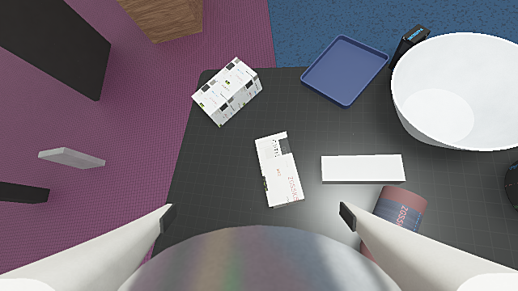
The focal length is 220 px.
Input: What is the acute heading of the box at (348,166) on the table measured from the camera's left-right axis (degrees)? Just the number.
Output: 3
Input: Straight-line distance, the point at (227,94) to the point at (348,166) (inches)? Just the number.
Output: 7.4
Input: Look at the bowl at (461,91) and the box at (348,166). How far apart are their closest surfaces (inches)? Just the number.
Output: 1.0
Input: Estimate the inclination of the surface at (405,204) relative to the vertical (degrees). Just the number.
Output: 85
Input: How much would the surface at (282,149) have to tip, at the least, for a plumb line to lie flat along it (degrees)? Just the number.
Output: 90
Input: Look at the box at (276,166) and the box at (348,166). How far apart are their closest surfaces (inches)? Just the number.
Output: 1.0
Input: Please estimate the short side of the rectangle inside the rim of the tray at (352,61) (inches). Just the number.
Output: 3.2
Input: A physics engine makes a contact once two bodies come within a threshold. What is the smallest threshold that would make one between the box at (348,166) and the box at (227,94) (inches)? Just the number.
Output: 5.7
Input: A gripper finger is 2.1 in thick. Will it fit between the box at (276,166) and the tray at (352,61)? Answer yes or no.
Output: Yes
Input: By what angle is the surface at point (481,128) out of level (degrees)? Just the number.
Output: 64
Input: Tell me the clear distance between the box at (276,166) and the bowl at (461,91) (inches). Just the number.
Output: 4.9
